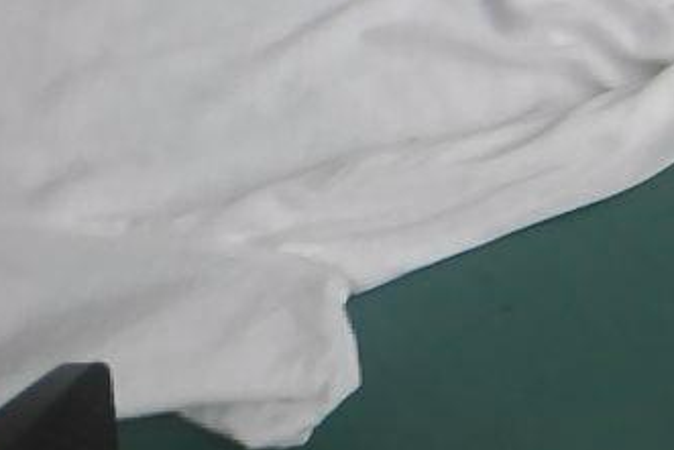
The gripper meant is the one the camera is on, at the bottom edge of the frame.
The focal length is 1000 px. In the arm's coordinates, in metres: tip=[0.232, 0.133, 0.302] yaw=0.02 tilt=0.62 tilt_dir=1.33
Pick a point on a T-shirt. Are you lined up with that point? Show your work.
T-shirt: at (159, 39)
Spot straight below the gripper: (273, 419)
Offset right in the picture ≈ -0.045 m
Offset up in the picture ≈ 0.129 m
Picture right, in the arm's axes = (cos(yaw), sin(yaw)) = (cos(0.02), sin(0.02)) = (1.000, 0.020)
Picture up, in the arm's axes = (-sin(yaw), cos(yaw)) = (-0.020, 1.000)
Move = offset right · picture right + offset up · picture up = -0.045 · (1.000, 0.020) + 0.129 · (-0.020, 1.000) = (-0.048, 0.128) m
New position = tip + move = (0.232, 0.133) + (-0.048, 0.128) = (0.184, 0.261) m
Length of the move = √((-0.048)² + 0.128²) = 0.137 m
Lined up (within 0.02 m)? 0.137 ≥ 0.02, so no
